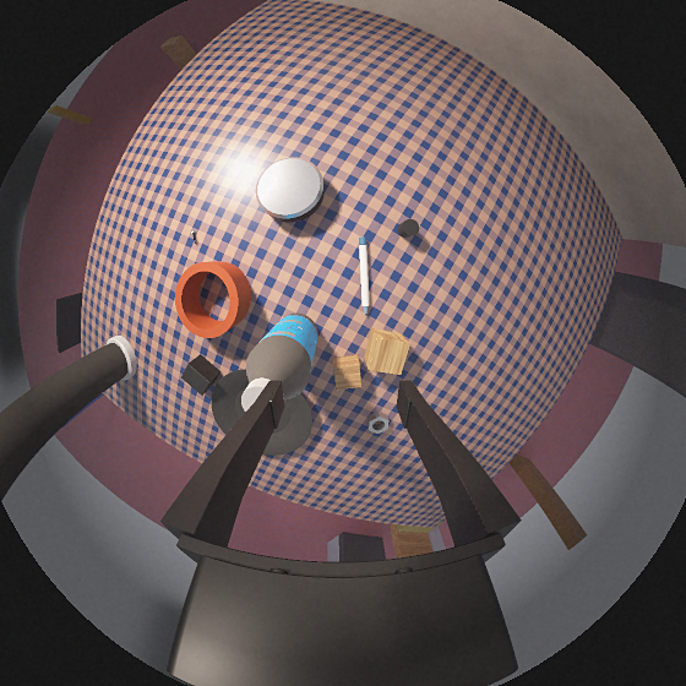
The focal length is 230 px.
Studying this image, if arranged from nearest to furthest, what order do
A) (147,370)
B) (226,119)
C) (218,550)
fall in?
(218,550), (226,119), (147,370)

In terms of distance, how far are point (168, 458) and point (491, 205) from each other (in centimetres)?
262.6

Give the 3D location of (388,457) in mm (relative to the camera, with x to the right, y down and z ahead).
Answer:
(89, 221, 410)

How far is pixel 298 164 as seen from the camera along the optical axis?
8.74 inches

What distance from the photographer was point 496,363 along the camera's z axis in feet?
1.16

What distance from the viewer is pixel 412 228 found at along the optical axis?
0.26m

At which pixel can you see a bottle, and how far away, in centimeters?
[282, 358], 18.7 centimeters

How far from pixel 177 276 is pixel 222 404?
0.725 feet

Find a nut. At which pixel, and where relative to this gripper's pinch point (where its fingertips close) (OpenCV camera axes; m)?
[380, 425], offset (0.065, 0.105, 0.222)

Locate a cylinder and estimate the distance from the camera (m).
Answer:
[408,228], 0.260 m

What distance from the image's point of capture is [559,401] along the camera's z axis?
1542 mm

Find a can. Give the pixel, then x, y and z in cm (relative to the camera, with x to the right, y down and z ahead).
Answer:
(290, 189), at (-6.2, -18.3, 23.3)

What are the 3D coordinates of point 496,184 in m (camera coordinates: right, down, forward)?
(0.246, -0.254, 0.257)

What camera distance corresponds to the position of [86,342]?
0.31 meters

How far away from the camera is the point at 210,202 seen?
258mm

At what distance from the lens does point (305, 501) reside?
452 millimetres

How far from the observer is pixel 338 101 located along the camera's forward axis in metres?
0.21

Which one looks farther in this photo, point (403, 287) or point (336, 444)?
point (336, 444)

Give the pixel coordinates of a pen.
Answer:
[364,273]

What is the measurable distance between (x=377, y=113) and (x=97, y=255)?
1.856 feet

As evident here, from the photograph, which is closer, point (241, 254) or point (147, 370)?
point (241, 254)

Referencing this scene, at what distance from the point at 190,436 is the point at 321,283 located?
15.88 inches

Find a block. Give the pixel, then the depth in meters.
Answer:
(386, 352), 0.291 meters
